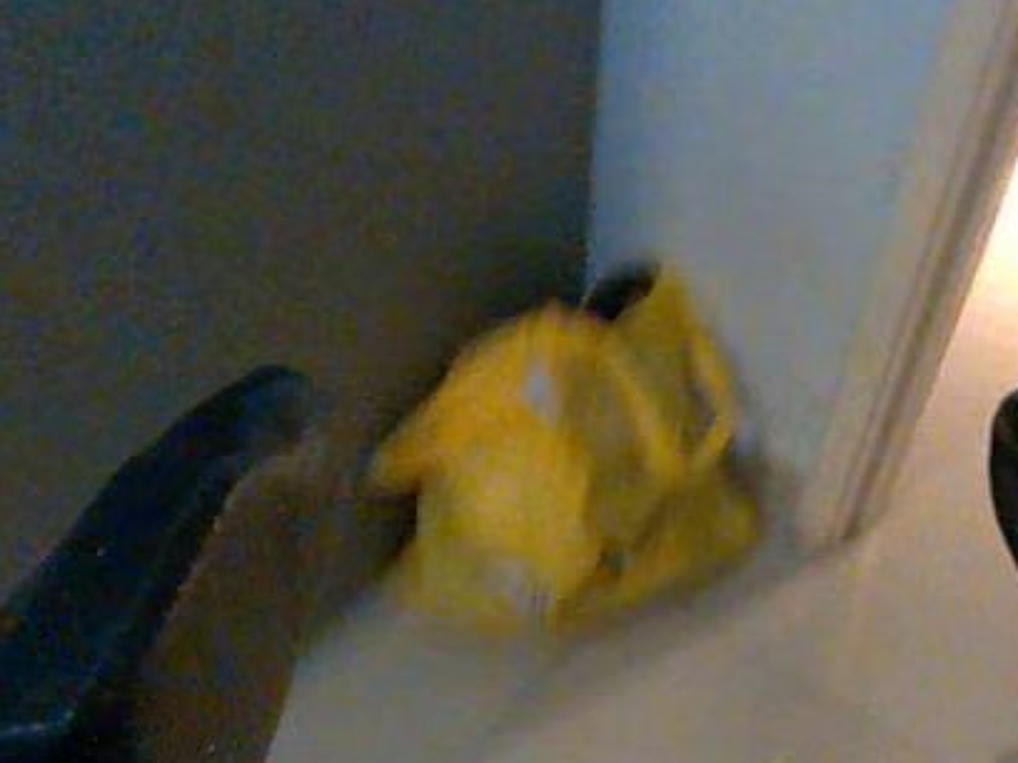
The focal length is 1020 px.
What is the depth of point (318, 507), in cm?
9.4
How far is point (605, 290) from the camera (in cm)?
88.5
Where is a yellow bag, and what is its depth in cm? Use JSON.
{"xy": [572, 479], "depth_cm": 75.2}
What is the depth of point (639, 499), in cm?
80.3
